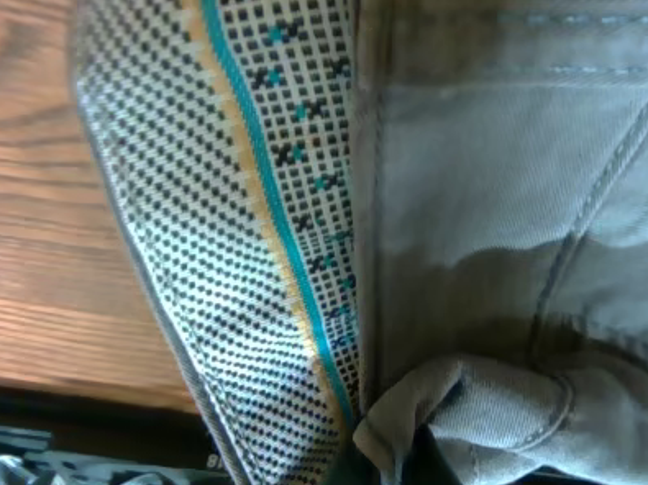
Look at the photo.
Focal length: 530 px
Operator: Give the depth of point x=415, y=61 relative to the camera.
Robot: 12.0cm
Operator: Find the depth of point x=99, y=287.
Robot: 20.7cm
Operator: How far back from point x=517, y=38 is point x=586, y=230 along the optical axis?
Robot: 2.7cm
